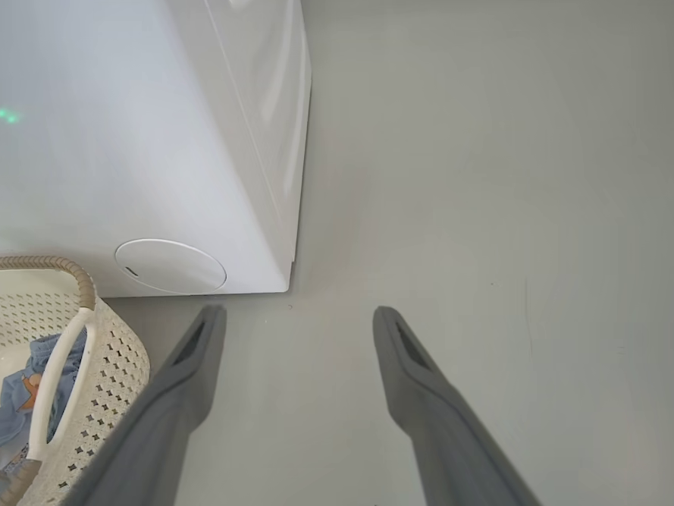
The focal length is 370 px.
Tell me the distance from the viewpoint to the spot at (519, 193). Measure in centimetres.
approximately 43.7 centimetres
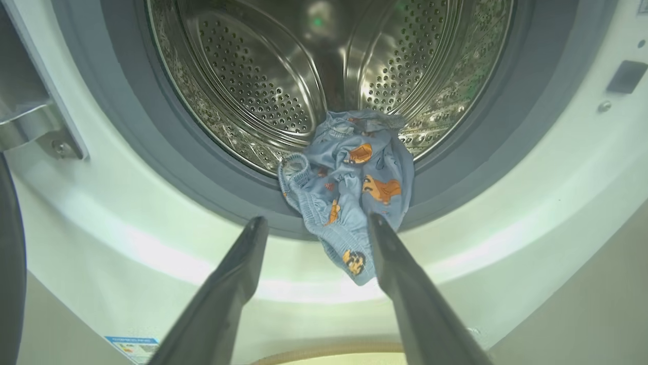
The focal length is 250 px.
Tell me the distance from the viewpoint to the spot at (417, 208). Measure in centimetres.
approximately 22.3 centimetres
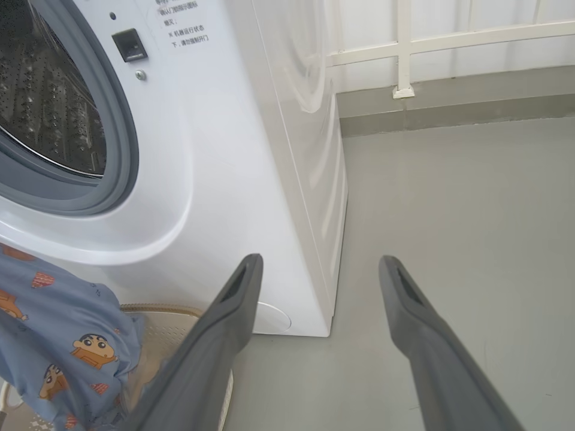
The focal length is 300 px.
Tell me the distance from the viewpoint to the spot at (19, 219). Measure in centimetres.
approximately 42.7 centimetres
